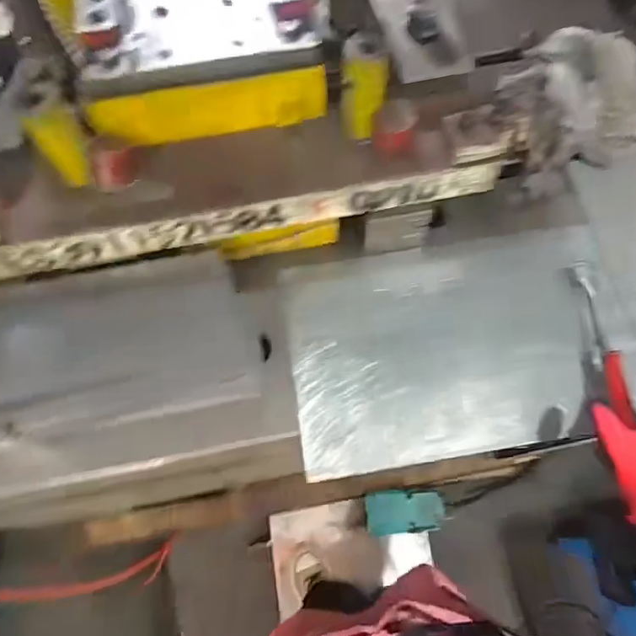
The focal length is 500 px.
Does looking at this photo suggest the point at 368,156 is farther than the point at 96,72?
Yes

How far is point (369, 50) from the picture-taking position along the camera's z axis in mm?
479

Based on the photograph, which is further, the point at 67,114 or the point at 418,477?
the point at 418,477

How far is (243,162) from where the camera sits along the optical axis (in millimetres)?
560

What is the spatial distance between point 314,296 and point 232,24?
0.296m

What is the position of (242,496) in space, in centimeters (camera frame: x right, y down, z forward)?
(-19.5, 46.5, 130.3)

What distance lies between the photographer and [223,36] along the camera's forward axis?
0.496 m

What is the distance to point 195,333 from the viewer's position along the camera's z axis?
0.649 m

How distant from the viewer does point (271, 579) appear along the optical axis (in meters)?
1.330

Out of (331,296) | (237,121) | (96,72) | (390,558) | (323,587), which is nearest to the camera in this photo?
(96,72)

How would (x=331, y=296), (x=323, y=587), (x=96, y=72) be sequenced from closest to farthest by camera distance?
(x=96, y=72)
(x=331, y=296)
(x=323, y=587)

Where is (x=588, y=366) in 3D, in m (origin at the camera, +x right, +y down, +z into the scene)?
(0.313, 0.056, 0.570)

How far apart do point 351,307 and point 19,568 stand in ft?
4.325

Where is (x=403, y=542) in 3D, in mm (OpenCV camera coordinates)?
(220, 569, 1254)

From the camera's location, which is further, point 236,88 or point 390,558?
point 390,558

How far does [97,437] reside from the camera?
24.34 inches

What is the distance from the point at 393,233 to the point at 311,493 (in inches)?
34.37

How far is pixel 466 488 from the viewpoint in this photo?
4.250ft

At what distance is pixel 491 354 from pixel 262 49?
1.364 ft

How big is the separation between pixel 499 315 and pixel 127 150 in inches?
18.03

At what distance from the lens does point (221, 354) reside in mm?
664

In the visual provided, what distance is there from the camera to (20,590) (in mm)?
1382

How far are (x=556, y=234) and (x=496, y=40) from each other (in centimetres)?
39.8
